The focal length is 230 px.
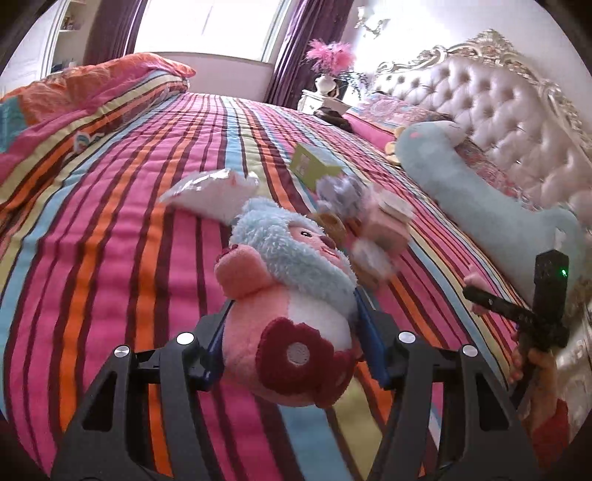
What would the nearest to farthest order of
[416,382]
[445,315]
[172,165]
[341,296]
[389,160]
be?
[416,382] < [341,296] < [445,315] < [172,165] < [389,160]

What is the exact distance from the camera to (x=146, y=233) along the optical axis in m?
0.20

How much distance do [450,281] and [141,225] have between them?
446mm

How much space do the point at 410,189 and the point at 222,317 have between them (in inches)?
28.08

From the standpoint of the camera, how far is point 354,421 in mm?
127

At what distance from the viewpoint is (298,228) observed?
0.11 meters

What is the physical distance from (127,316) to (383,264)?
10.40 inches

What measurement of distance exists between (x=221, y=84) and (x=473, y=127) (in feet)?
8.25

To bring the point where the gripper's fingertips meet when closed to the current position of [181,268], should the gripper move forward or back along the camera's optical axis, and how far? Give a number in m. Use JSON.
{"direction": "forward", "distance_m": 0.060}

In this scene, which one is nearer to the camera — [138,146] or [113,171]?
[113,171]

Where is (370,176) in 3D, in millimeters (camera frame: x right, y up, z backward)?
(209, 178, -584)

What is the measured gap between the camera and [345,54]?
4.805 ft

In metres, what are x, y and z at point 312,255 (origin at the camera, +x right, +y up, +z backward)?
(0.007, -0.006, -0.093)

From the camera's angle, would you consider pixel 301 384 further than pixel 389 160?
No

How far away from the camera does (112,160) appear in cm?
28.0

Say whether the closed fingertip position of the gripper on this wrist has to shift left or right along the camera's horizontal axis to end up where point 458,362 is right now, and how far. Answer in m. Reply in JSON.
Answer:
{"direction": "right", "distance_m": 0.059}

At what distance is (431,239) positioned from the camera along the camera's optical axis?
405 mm

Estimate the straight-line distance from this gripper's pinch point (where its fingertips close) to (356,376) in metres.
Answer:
0.10

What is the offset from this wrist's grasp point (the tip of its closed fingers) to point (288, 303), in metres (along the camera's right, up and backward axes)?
(-0.002, 0.012, 0.050)

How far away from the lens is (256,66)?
6.763ft

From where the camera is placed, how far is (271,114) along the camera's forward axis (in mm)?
879

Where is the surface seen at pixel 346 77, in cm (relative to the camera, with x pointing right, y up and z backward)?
(48.0, 152.8, -167.9)

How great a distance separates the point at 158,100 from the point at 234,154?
1.802ft

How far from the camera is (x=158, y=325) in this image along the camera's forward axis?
143 millimetres

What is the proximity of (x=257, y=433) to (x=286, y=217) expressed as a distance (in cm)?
13.8

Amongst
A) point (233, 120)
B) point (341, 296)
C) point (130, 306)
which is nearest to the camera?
point (341, 296)

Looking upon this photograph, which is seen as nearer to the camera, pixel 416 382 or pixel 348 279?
pixel 416 382
